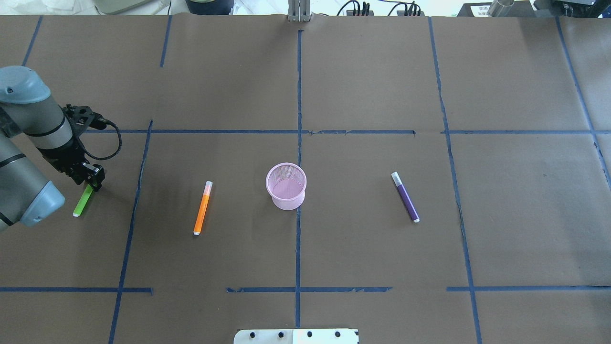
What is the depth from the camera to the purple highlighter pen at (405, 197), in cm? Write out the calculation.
Edges: (393, 172), (417, 222)
True size ≈ 13.6 cm
Size in the image = √((417 - 393)² + (222 - 172)²) = 55 px
Focal length ≈ 330 px
Distance from the camera = focal length × true size / size in the image = 330 × 13.6 / 55 = 81.6 cm
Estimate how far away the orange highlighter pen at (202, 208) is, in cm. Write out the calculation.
Edges: (195, 235), (210, 181)
True size ≈ 13.6 cm
Size in the image = √((210 - 195)² + (235 - 181)²) = 56 px
Distance from the camera = focal length × true size / size in the image = 330 × 13.6 / 56 = 80.1 cm
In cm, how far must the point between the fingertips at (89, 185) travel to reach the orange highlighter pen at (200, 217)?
29.8
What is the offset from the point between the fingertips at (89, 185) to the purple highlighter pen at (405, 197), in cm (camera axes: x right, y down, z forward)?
78.5, 2.9, -0.5
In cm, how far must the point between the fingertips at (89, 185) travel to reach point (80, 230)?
11.1
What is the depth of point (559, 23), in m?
1.032
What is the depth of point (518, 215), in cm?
82.5
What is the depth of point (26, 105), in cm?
57.3
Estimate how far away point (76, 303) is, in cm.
73.9
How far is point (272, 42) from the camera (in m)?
1.000
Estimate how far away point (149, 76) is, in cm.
95.9
